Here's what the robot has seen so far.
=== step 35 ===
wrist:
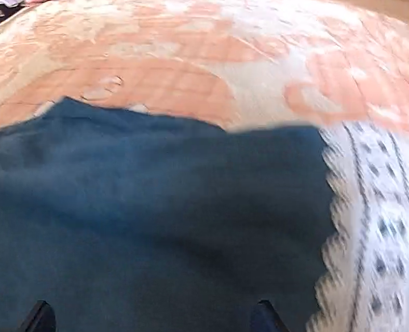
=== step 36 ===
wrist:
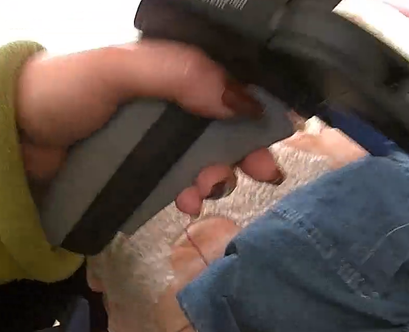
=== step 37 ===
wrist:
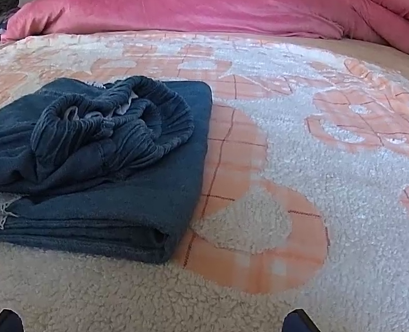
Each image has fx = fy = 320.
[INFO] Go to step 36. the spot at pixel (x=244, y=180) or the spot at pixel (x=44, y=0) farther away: The spot at pixel (x=44, y=0)
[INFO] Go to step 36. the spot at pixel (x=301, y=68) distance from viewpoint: 9.5 centimetres
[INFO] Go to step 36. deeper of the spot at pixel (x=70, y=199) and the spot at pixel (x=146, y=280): The spot at pixel (x=146, y=280)
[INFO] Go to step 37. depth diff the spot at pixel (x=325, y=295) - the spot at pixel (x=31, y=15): -73.0 centimetres
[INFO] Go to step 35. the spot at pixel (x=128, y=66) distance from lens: 37.5 centimetres
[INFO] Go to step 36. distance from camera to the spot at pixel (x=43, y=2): 112.1 centimetres
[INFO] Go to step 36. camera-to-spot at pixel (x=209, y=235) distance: 20.1 centimetres
